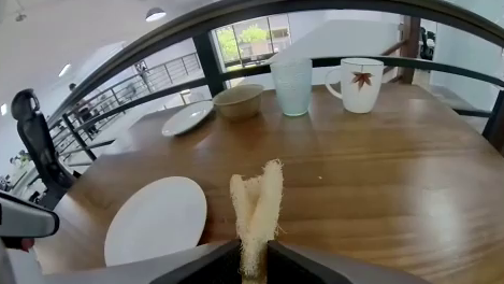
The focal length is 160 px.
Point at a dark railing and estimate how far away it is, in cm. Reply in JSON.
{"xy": [178, 28], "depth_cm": 40.4}
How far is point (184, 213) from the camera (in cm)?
17.8
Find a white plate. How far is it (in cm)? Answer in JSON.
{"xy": [161, 219], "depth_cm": 17.8}
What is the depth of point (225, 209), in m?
0.182
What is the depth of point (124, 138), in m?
0.451
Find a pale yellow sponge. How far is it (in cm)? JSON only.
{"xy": [257, 196], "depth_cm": 11.9}
